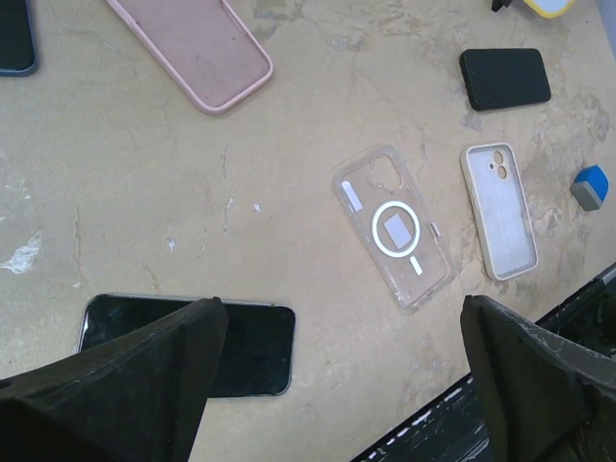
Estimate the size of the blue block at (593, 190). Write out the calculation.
Actual size ≈ 4.9 cm
Edges: (580, 172), (602, 203)
Size in pixels = √((602 − 580)² + (203 − 172)²) = 38 px
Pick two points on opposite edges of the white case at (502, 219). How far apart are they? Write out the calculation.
Actual size ≈ 15.3 cm
Edges: (485, 145), (515, 276)
Size in pixels = √((515 − 485)² + (276 − 145)²) = 134 px
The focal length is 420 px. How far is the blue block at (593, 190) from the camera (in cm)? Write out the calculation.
Distance = focal length × actual size ÷ size in pixels = 420 × 4.9 ÷ 38 = 54.2 cm
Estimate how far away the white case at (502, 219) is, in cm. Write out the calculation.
Distance = focal length × actual size ÷ size in pixels = 420 × 15.3 ÷ 134 = 48.0 cm
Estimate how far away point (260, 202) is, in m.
0.340
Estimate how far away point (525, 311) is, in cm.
47.8
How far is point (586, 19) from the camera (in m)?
0.617
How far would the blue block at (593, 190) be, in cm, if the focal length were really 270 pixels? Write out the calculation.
Distance = focal length × actual size ÷ size in pixels = 270 × 4.9 ÷ 38 = 34.8 cm
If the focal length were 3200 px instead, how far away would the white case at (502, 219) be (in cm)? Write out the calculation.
Distance = focal length × actual size ÷ size in pixels = 3200 × 15.3 ÷ 134 = 365.4 cm
